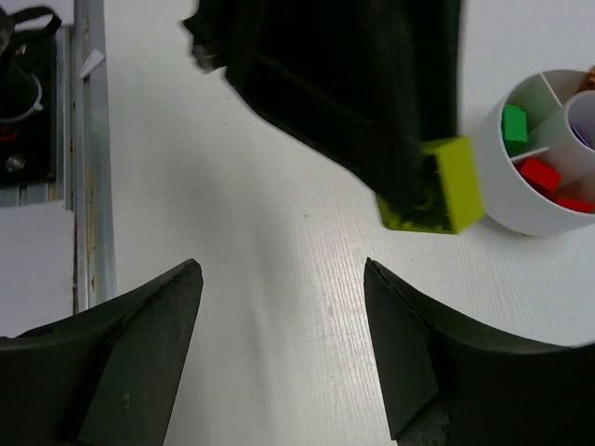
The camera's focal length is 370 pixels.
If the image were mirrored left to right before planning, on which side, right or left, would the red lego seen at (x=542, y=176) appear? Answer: left
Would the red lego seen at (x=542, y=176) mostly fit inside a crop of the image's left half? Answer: no
